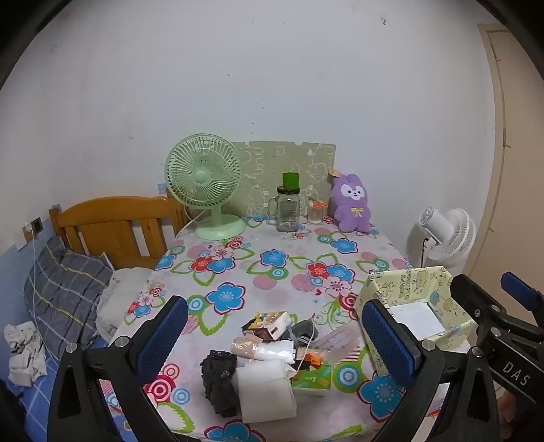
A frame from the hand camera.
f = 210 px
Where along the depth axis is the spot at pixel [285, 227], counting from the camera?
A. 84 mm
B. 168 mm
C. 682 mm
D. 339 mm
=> C.
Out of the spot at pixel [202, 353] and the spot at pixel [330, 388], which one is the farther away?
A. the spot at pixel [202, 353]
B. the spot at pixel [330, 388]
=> A.
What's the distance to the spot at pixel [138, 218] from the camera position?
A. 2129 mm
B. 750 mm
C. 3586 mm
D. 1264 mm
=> B.
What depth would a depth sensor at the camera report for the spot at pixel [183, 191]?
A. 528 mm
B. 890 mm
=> A.
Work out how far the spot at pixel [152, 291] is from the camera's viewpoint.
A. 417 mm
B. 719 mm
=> A.
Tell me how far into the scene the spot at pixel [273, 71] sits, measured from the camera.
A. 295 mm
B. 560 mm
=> B.
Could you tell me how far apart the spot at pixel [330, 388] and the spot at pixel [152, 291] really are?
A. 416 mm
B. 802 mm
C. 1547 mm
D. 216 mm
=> A.
